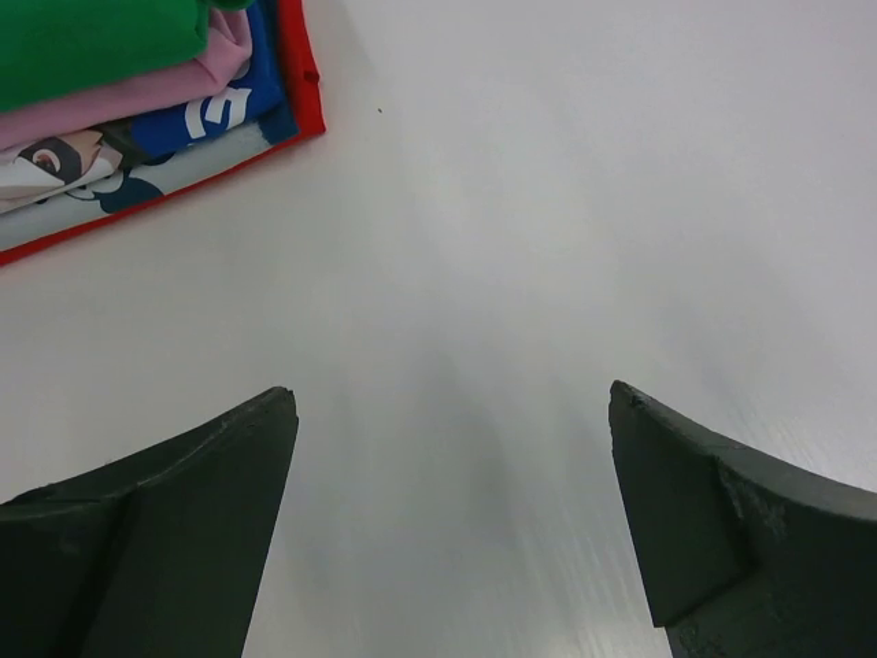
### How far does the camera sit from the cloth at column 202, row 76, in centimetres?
I'd say 23.4 centimeters.

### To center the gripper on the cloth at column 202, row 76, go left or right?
left

